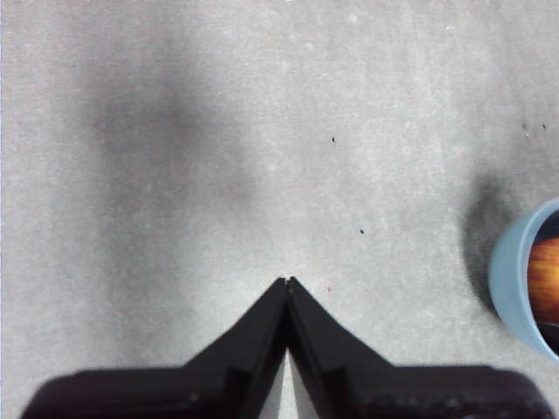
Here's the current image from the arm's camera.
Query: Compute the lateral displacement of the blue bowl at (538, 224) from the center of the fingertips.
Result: right 174 millimeters
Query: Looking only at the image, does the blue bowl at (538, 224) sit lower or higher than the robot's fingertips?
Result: higher
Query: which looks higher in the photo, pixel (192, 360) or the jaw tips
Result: the jaw tips
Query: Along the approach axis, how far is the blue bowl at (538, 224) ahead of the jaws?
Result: 150 millimeters
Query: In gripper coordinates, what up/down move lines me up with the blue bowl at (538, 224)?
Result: down 35 millimeters
